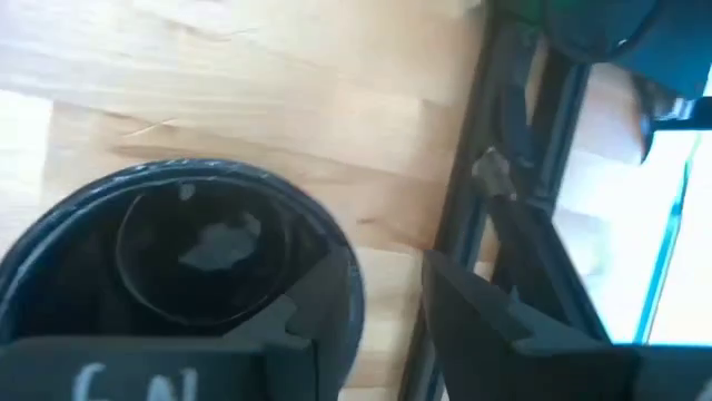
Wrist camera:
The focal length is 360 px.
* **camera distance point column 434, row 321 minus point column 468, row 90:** -13.8 cm
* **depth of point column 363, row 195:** 21.3 cm
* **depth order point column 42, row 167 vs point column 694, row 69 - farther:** Point column 694, row 69
